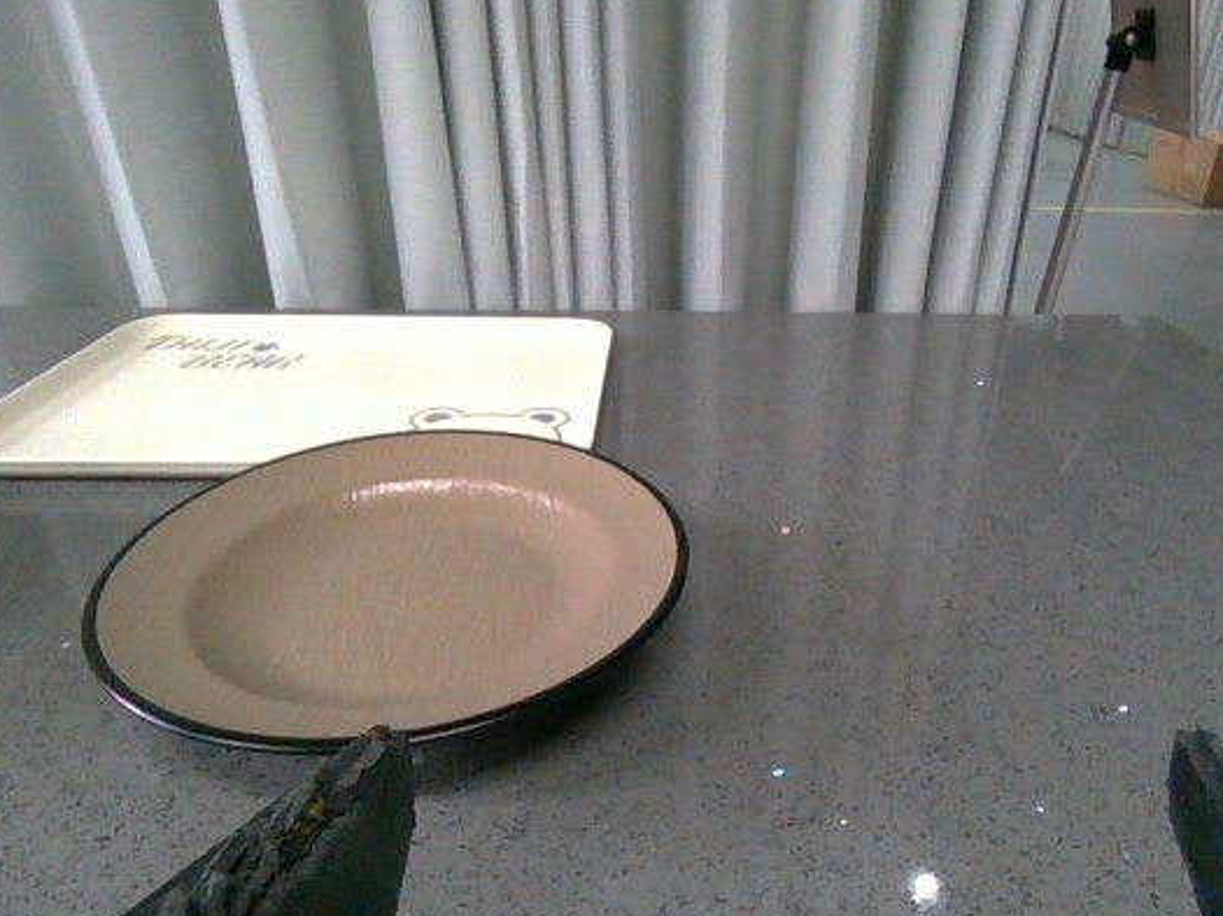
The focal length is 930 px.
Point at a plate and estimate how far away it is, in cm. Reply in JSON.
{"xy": [427, 583], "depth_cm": 40.6}
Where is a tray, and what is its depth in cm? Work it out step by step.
Position in the image: (173, 395)
Opposite edges: (5, 396), (599, 396)
Size in pixels = 599 - 5 = 594 px
Actual size ≈ 38.4 cm
Depth = focal length × actual size / size in pixels = 930 × 38.4 / 594 = 60.1 cm
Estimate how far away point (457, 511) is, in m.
0.45
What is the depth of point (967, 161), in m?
0.76
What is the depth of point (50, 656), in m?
0.38
